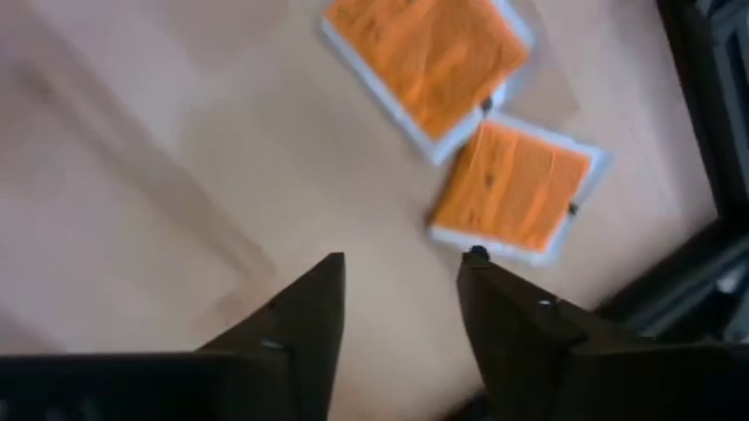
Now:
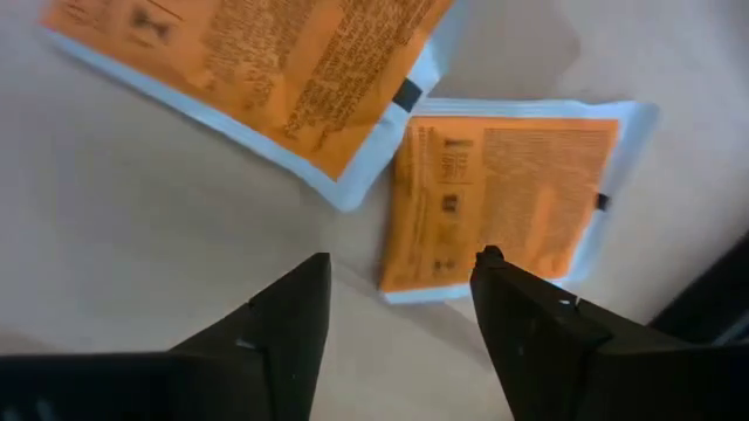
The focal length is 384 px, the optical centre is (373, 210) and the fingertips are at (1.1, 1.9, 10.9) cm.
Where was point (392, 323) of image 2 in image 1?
[427, 260]
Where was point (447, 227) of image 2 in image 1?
[483, 194]
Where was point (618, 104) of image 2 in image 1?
[592, 148]
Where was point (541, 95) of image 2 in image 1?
[552, 129]
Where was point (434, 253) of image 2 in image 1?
[471, 209]
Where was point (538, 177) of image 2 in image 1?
[540, 180]
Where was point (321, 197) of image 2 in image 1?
[422, 151]
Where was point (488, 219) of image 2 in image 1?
[506, 197]
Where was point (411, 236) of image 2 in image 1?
[462, 192]
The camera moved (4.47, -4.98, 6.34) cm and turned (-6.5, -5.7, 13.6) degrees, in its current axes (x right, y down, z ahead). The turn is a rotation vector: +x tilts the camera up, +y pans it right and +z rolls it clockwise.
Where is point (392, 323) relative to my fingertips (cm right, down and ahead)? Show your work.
In image 1: (427, 260)
Lens distortion: small
Corrected for the turn = (427, 260) rotated by (6.5, 5.7, -13.6) degrees = (471, 198)
Parallax in y = 198 - 323 = -125 px
Pixels from centre = 198 - 210 = -12 px
Depth = (focal length * move down - pixels from centre * move ahead) / parallax = (384 * (-4.98) - (-12) * 6.34) / (-125) = (-1912.32 - (-76.08)) / (-125) = -1836.24 / (-125) = 14.7 cm
Right of the camera = (x - centre x) * depth / focal length = (392 - 373) * 14.7 / 384 = 0.7 cm
Down from the camera = (y - centre y) * depth / focal length = (323 - 210) * 14.7 / 384 = 4.3 cm
From the fingertips = (right, down, depth) - fingertips = (0.7, 4.3, 14.7) - (1.1, 1.9, 10.9) = (-0.4, 2.4, 3.8) cm
Between the fingers? no
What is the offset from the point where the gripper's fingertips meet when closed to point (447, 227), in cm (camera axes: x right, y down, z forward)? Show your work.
In image 1: (483, 194)
Lens distortion: small
Corrected for the turn = (483, 194) rotated by (6.5, 5.7, -13.6) degrees = (515, 118)
Parallax in y = 118 - 227 = -109 px
Pixels from centre = 118 - 210 = -92 px
Depth = (focal length * move down - pixels from centre * move ahead) / parallax = (384 * (-4.98) - (-92) * 6.34) / (-109) = (-1912.32 - (-583.28)) / (-109) = -1329.04 / (-109) = 12.2 cm
Right of the camera = (x - centre x) * depth / focal length = (447 - 373) * 12.2 / 384 = 2.4 cm
Down from the camera = (y - centre y) * depth / focal length = (227 - 210) * 12.2 / 384 = 0.5 cm
From the fingertips = (right, down, depth) - fingertips = (2.4, 0.5, 12.2) - (1.1, 1.9, 10.9) = (1.3, -1.4, 1.3) cm
Between the fingers? no
